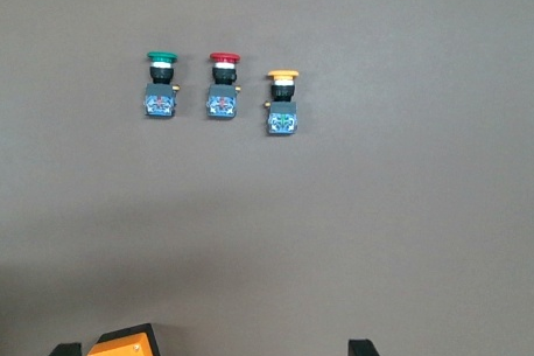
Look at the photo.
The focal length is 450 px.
To bring the tool in line with the button at x=159, y=81, nudge it left.
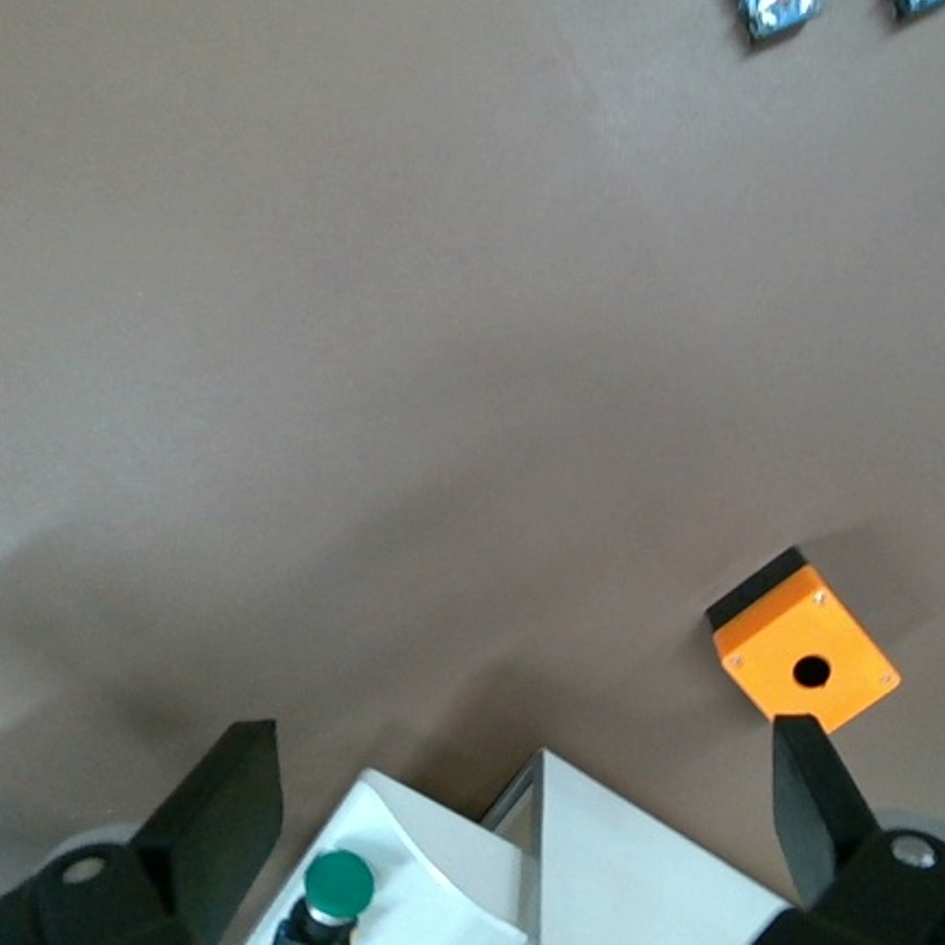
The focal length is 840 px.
To bring the tool in line with the button at x=333, y=893, nudge it left.
